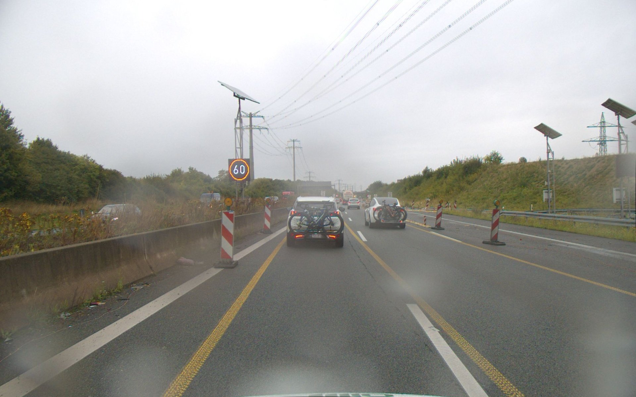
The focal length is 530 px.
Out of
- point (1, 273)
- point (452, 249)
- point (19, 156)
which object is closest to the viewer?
point (1, 273)

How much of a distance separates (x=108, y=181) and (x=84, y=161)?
3.75m

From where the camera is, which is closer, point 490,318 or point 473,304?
point 490,318

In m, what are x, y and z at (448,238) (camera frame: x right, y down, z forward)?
(4.90, 1.62, 20.91)

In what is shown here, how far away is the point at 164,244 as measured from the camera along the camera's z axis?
11.4 metres

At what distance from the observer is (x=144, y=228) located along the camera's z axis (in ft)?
37.6

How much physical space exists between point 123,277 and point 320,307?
11.3 ft

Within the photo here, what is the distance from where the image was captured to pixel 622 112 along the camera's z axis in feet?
93.2

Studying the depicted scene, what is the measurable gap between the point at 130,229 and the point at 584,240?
16.8 meters

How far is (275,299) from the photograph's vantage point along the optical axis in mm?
8161

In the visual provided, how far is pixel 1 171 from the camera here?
177ft

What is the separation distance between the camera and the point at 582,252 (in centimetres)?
1549

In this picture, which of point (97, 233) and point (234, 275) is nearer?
point (97, 233)

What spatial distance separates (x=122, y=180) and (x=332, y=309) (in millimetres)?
73453

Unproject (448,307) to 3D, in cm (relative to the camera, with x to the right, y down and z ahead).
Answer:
(179, 153, 765)

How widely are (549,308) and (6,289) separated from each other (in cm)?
694

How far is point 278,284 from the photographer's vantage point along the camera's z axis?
956 centimetres

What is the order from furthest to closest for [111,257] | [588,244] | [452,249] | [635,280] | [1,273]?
[588,244]
[452,249]
[635,280]
[111,257]
[1,273]

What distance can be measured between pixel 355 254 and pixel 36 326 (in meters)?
9.65

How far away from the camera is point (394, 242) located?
1885 centimetres

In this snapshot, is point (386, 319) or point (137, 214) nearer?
point (386, 319)

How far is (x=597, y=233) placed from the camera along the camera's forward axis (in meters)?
23.8

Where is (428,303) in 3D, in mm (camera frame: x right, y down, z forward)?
(1562, 1534, 7945)
